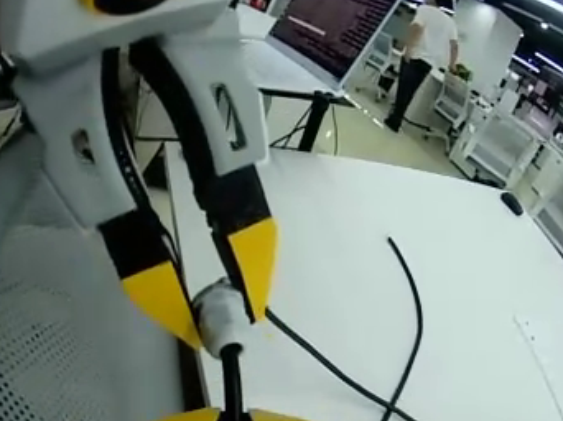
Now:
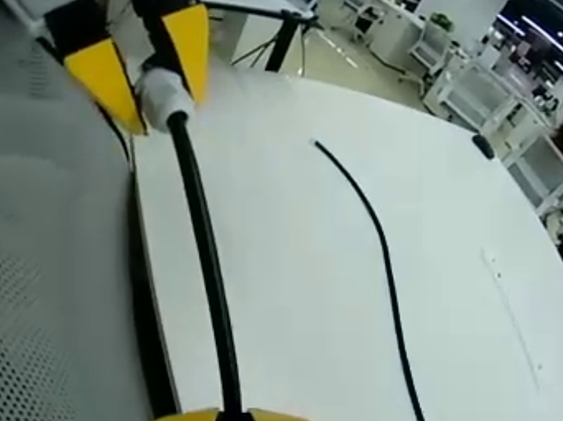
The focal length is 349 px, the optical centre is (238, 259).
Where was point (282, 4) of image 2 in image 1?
[314, 83]
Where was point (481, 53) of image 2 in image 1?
[500, 98]
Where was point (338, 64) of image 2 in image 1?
[365, 126]
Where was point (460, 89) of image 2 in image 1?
[484, 141]
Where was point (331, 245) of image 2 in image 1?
[373, 332]
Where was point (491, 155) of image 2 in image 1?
[520, 211]
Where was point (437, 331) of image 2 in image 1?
[474, 404]
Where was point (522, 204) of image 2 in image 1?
[553, 257]
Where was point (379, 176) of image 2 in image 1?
[416, 255]
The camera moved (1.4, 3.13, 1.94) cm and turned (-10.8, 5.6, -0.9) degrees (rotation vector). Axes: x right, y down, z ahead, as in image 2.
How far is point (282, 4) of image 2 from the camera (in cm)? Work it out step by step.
In image 1: (314, 83)
Lens distortion: too large to triangulate
Estimated depth: about 49.8 cm
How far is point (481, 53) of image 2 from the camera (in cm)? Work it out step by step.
In image 1: (500, 98)
Lens distortion: too large to triangulate
Estimated depth: about 390.2 cm
